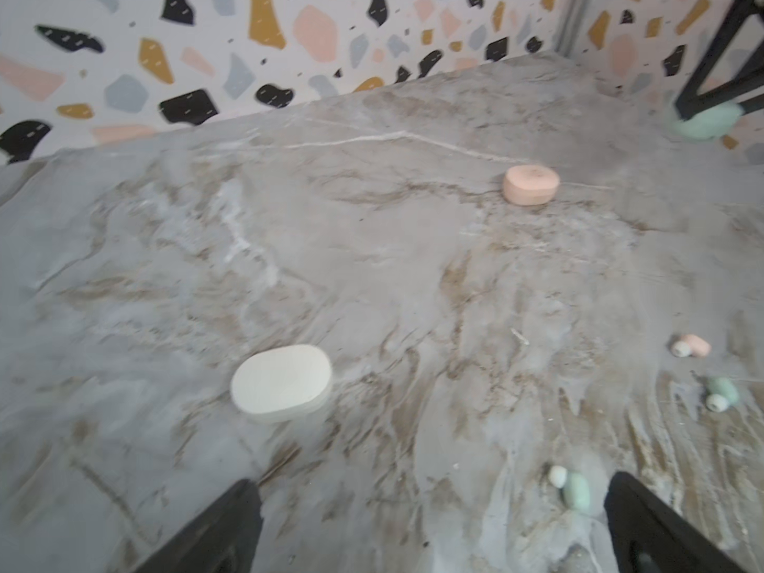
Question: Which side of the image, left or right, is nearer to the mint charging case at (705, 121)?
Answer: Right.

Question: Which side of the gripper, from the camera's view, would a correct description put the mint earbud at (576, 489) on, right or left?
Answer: Right.

